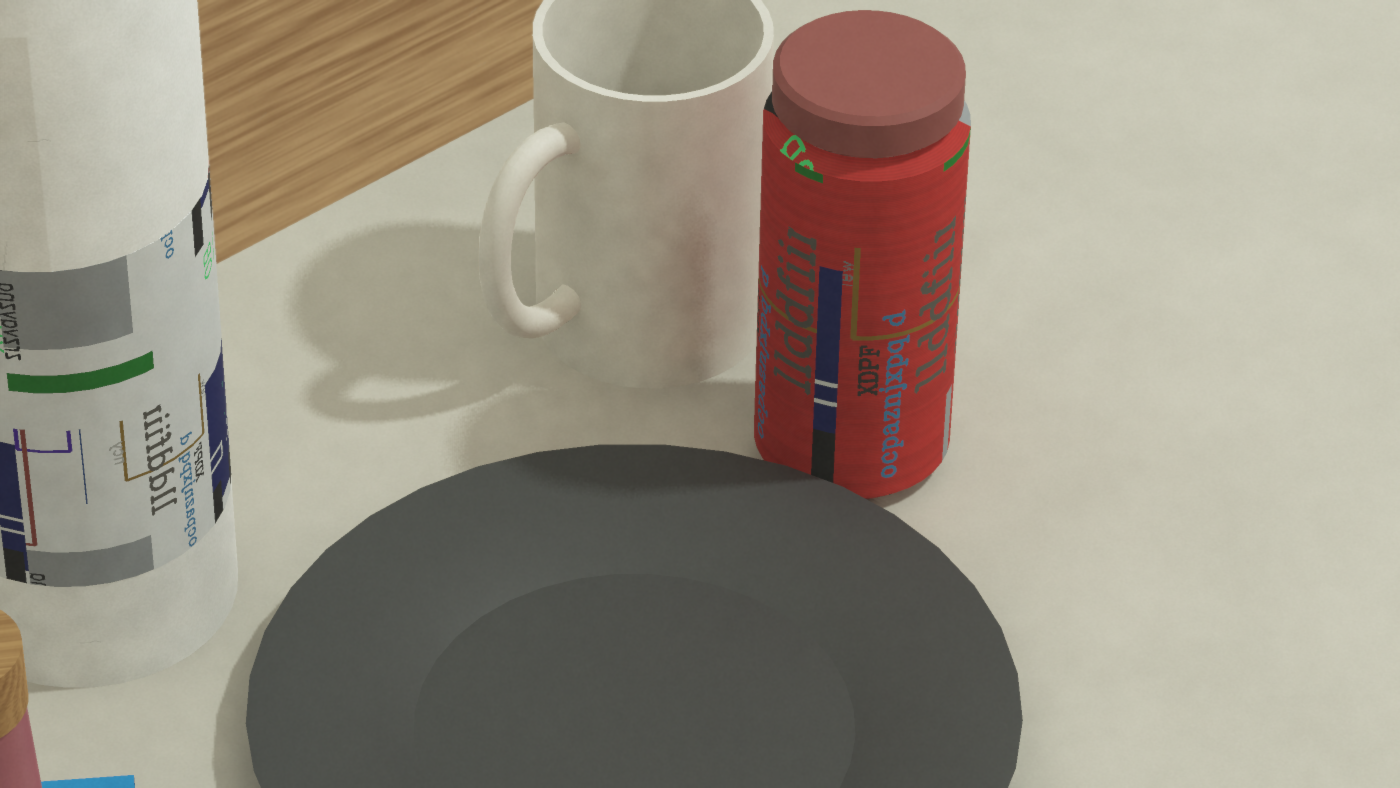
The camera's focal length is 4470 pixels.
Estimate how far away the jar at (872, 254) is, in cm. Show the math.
Physical span ≈ 6.0 cm
Opposite edges: (759, 249), (961, 258)
Span in the image = √((961 − 759)² + (258 − 249)²) = 202 px
Distance from the camera = focal length × physical span / span in the image = 4470 × 6.0 / 202 = 132.8 cm
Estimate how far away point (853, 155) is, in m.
1.276
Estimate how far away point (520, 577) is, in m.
1.328
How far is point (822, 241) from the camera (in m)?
1.296
